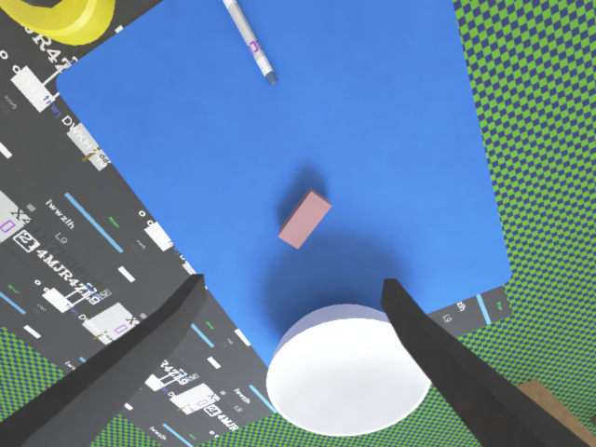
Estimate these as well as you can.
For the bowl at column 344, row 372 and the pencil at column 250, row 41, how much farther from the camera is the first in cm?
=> Roughly 13.2 centimetres
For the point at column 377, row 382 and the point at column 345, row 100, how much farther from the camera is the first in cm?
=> Roughly 9.2 centimetres
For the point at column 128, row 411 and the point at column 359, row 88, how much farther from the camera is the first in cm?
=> Roughly 15.2 centimetres
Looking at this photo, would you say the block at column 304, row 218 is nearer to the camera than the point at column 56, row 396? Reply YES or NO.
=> NO
